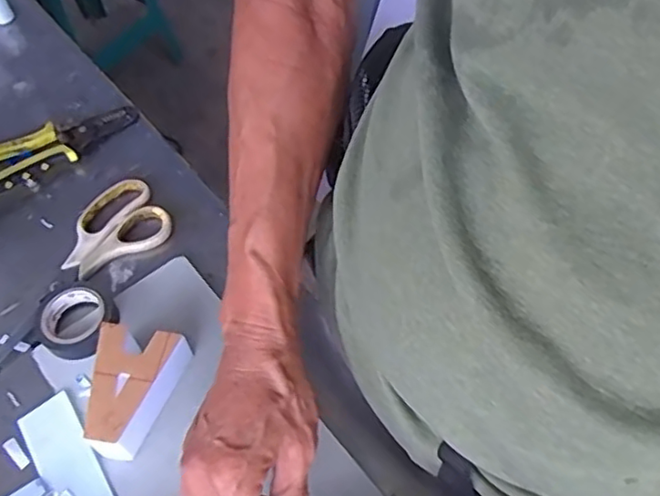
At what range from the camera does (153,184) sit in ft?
1.905

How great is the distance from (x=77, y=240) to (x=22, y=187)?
0.091m

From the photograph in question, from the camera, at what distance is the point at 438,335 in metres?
0.275

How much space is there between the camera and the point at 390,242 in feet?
0.971

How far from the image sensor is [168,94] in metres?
1.699

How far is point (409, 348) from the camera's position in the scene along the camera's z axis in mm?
291

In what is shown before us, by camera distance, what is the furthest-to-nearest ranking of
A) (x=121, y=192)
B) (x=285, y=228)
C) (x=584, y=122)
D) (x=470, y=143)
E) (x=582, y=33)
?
(x=121, y=192)
(x=285, y=228)
(x=470, y=143)
(x=584, y=122)
(x=582, y=33)

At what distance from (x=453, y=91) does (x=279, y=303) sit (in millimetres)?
165

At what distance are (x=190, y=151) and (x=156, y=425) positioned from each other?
4.017ft

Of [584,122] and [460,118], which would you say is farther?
[460,118]

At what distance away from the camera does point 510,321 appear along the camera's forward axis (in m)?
0.246

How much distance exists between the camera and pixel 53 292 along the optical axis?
50.4cm

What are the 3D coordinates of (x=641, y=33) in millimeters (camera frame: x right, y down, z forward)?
(95, -65, 189)

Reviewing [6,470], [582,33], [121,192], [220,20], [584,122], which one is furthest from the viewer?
[220,20]

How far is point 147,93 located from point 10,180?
1.181 metres

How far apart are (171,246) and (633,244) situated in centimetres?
39.9

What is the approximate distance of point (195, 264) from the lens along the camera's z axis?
53.1 centimetres

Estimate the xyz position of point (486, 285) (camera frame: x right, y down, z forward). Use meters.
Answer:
(0.063, 0.015, 0.250)

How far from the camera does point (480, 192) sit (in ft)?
0.848

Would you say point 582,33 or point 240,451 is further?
point 240,451

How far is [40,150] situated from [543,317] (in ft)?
1.699

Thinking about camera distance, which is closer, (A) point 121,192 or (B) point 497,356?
(B) point 497,356

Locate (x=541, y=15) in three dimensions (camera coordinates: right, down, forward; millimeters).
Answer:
(73, -80, 215)
